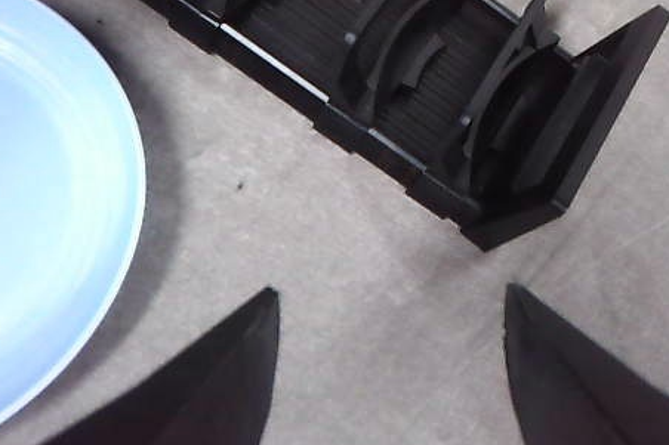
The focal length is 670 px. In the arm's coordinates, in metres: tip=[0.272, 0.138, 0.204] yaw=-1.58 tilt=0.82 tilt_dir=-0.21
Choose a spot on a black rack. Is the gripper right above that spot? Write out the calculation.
Black rack: at (360, 21)
Where the gripper would land: (298, 391)
Error right in the picture ≈ 0.007 m
Error up in the picture ≈ 0.132 m
Picture right, in the arm's axes = (cos(yaw), sin(yaw)) = (cos(-1.58), sin(-1.58)) = (-0.009, -1.000)
Picture up, in the arm's axes = (-sin(yaw), cos(yaw)) = (1.000, -0.009)
Move = error right · picture right + error up · picture up = 0.007 · (-0.009, -1.000) + 0.132 · (1.000, -0.009) = (0.132, -0.008) m
New position = tip + move = (0.272, 0.138) + (0.132, -0.008) = (0.404, 0.130) m
Distance to move = √(0.132² + (-0.008)²) = 0.132 m
Lined up (within 0.02 m)? 0.132 ≥ 0.02, so no
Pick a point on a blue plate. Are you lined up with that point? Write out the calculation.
Blue plate: at (25, 166)
Where the gripper would land: (298, 391)
Error right in the picture ≈ -0.121 m
Error up in the picture ≈ 0.086 m
Picture right, in the arm's axes = (cos(yaw), sin(yaw)) = (cos(-1.58), sin(-1.58)) = (-0.009, -1.000)
Picture up, in the arm's axes = (-sin(yaw), cos(yaw)) = (1.000, -0.009)
Move = error right · picture right + error up · picture up = -0.121 · (-0.009, -1.000) + 0.086 · (1.000, -0.009) = (0.087, 0.120) m
New position = tip + move = (0.272, 0.138) + (0.087, 0.120) = (0.359, 0.258) m
Distance to move = √(0.087² + 0.120²) = 0.148 m
Lined up (within 0.02 m)? 0.148 ≥ 0.02, so no
